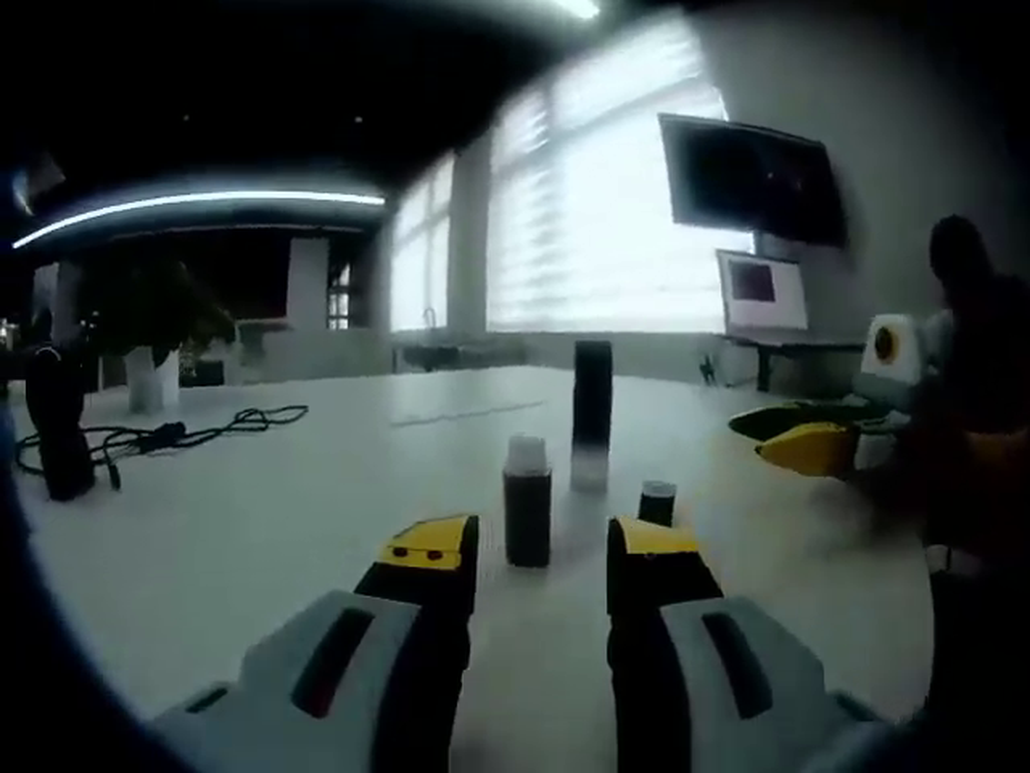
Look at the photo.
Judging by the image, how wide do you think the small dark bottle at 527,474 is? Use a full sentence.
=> The true width of the small dark bottle at 527,474 is 23 mm.
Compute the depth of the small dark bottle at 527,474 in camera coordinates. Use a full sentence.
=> The small dark bottle at 527,474 has a depth from the camera of 163 mm.
